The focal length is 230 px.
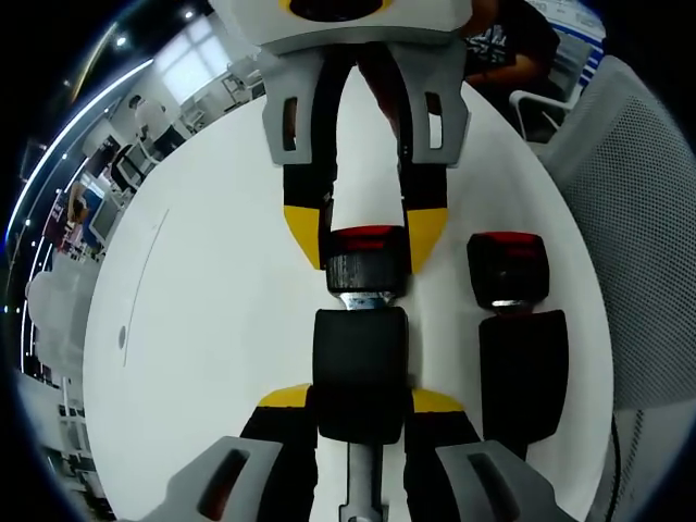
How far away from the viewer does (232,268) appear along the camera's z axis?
7.53 inches

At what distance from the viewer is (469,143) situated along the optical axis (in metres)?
0.19

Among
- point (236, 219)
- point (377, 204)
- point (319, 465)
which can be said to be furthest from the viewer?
point (236, 219)

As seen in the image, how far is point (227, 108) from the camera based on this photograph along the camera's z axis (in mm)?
2599

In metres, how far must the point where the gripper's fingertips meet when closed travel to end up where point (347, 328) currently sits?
0.03

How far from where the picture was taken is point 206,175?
0.958 ft

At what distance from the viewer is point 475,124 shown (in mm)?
207

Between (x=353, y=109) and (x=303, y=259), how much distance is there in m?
0.24

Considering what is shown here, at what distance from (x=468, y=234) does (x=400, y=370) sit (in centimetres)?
10.9

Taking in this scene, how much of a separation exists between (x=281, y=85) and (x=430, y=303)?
0.15 m

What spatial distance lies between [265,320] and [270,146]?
0.397 feet

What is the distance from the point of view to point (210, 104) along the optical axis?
2.42 m

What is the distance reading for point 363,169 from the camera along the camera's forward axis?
204 millimetres

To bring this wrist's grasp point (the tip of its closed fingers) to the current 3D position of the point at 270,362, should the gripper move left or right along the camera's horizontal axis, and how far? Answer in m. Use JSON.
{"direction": "left", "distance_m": 0.066}

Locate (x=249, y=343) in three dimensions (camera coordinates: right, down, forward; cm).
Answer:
(-8.3, 5.2, 15.8)

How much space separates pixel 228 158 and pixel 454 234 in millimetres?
345

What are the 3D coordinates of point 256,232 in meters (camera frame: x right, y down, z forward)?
(-0.096, -0.041, 0.202)

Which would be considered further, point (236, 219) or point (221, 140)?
point (221, 140)

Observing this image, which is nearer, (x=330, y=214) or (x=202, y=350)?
(x=330, y=214)

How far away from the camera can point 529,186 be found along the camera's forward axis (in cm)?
15.9

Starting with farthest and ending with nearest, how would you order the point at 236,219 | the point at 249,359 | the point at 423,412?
the point at 236,219, the point at 249,359, the point at 423,412

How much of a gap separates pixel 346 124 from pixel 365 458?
332 mm

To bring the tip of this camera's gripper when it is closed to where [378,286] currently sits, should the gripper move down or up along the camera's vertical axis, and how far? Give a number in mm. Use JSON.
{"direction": "up", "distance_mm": 52}

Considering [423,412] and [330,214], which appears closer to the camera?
[423,412]

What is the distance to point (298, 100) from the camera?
82mm

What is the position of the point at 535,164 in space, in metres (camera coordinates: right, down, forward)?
(0.187, -0.116, 0.167)

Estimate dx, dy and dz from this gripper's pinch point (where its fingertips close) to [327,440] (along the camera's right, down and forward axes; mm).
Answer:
(-22, 48, 4)
